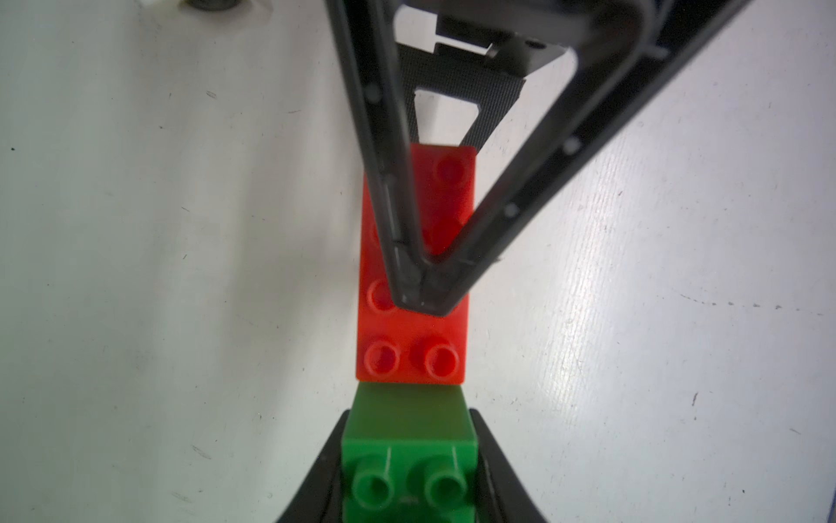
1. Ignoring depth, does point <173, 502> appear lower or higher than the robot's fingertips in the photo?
lower
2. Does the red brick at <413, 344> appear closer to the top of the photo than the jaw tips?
yes
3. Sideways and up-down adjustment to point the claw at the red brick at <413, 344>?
left: 0 millimeters / up: 29 millimeters
